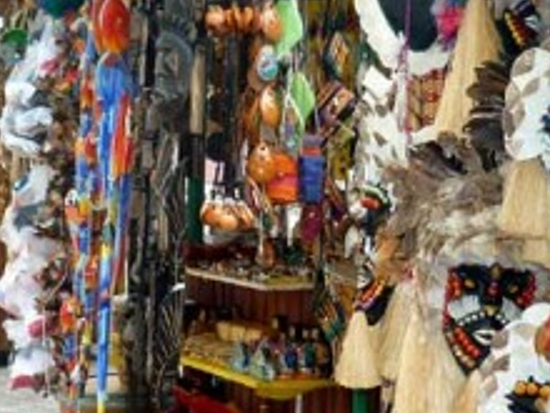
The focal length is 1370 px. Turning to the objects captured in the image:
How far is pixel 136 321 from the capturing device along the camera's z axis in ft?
16.1

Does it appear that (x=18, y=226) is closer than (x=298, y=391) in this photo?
No

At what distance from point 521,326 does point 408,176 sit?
63 centimetres

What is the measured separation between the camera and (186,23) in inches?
185

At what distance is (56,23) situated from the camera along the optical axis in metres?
5.30

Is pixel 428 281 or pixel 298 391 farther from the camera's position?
pixel 298 391

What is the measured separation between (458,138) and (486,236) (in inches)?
9.6

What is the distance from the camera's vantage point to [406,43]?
11.1 feet

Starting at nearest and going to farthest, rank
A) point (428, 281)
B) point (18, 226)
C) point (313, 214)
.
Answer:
point (428, 281) < point (313, 214) < point (18, 226)

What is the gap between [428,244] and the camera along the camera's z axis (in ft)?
10.5

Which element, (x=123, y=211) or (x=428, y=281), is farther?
(x=123, y=211)

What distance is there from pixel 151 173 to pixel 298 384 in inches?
34.6

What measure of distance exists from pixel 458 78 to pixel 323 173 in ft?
4.52

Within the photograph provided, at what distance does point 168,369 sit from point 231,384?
403mm

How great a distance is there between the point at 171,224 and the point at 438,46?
1738 millimetres

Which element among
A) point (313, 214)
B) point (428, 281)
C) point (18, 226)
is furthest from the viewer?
point (18, 226)

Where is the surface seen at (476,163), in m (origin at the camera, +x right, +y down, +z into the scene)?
(0.47, -0.10, 3.20)

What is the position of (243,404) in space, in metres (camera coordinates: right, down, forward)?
(-0.12, 0.76, 5.30)

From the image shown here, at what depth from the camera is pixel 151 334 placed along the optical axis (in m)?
4.96

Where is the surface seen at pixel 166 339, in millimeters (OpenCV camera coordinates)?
(-397, 483, 4994)

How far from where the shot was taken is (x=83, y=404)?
5151mm

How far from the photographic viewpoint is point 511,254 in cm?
308

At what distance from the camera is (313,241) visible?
4.60 meters
